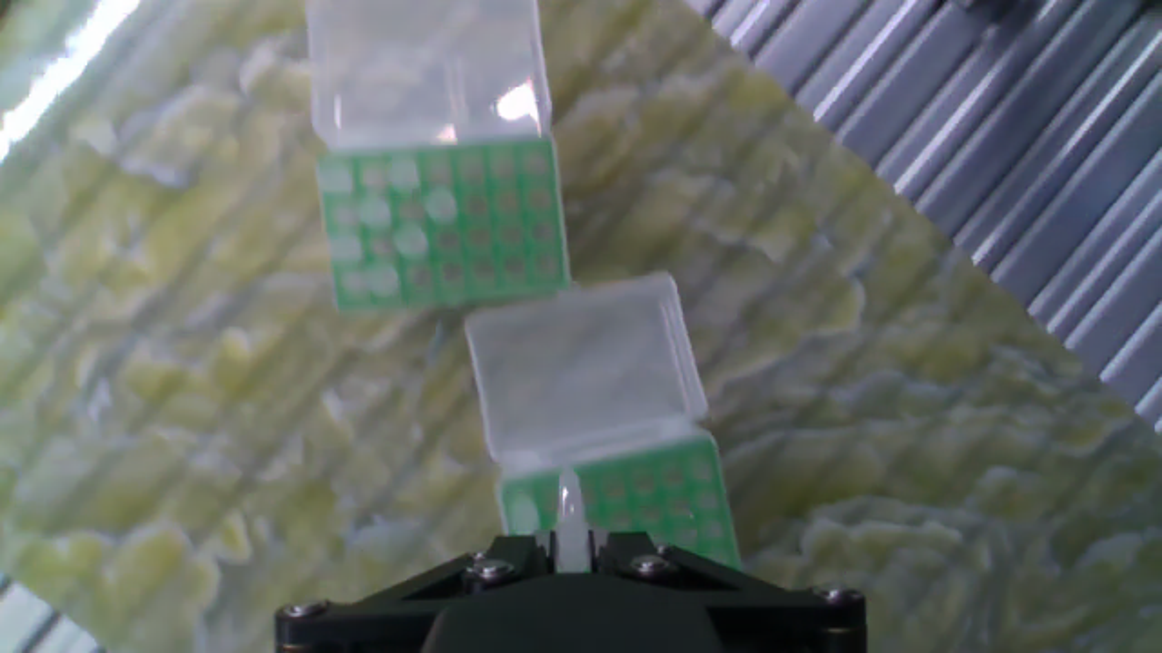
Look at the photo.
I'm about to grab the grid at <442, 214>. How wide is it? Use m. 0.082 metres
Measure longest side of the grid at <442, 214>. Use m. 0.120 metres
